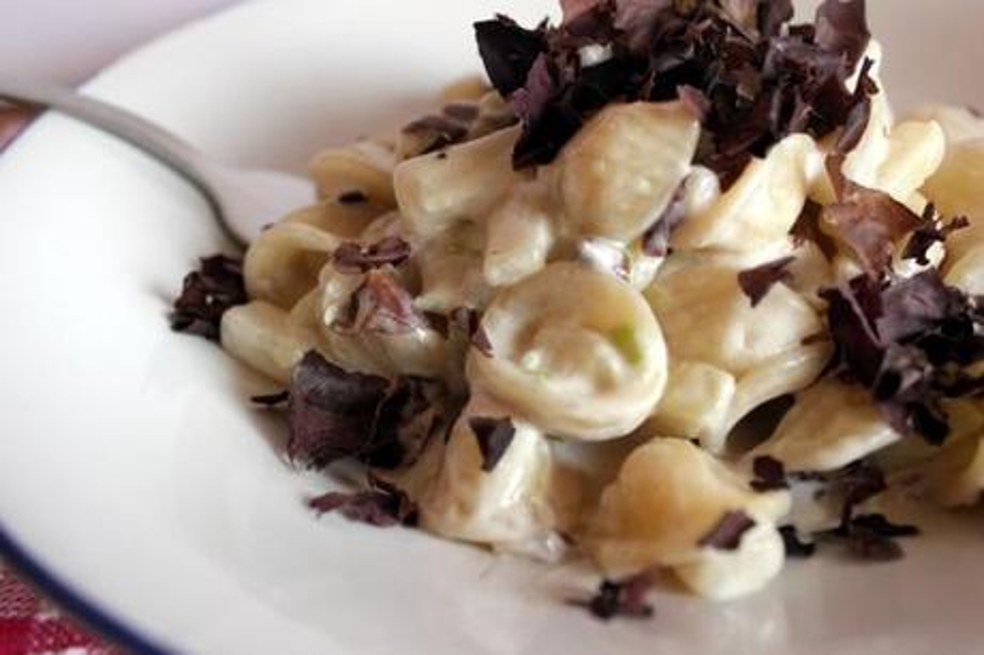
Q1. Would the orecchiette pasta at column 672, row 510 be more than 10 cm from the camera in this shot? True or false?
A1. True

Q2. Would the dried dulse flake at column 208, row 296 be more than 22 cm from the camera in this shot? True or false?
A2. True

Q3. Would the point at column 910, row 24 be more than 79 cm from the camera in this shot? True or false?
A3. False

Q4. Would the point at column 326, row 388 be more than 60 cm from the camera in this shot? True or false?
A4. False

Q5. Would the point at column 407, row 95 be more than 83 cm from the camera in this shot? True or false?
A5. False

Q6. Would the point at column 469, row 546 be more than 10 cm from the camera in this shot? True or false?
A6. True

